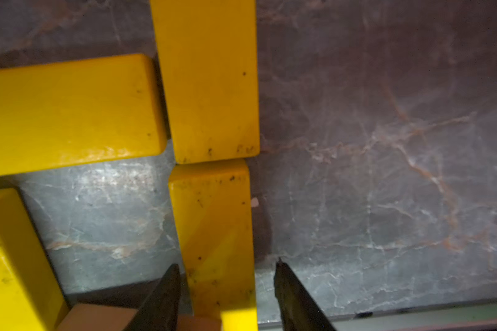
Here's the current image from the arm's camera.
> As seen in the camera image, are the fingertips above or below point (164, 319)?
Above
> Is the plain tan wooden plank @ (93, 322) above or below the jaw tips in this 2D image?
Below
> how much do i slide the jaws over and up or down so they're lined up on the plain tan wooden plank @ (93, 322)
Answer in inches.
Left 2.5 inches and down 0.7 inches
